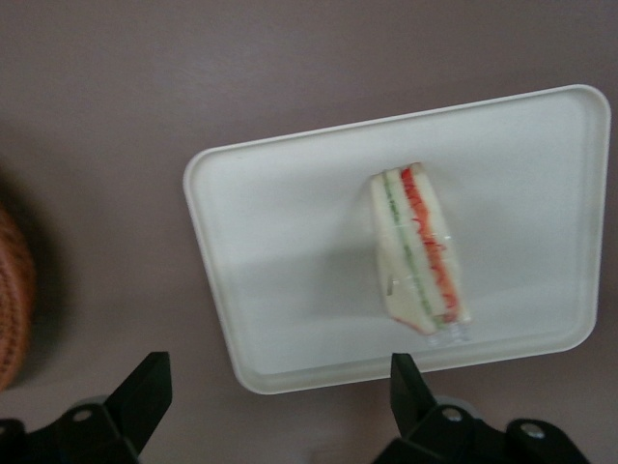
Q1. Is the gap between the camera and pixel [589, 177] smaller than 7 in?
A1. No.

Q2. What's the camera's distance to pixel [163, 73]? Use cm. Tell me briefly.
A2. From where the picture was taken, pixel [163, 73] is about 31.7 cm away.

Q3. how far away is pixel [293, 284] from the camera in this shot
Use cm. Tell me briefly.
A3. Seen from the camera, pixel [293, 284] lies at a depth of 37.7 cm.

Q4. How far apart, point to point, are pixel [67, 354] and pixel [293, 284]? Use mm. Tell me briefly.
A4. Pixel [293, 284] lies at a distance from pixel [67, 354] of about 259 mm.

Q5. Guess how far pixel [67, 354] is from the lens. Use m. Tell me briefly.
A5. The distance from the camera to pixel [67, 354] is 0.402 m.

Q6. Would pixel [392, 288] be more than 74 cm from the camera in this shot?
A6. No.

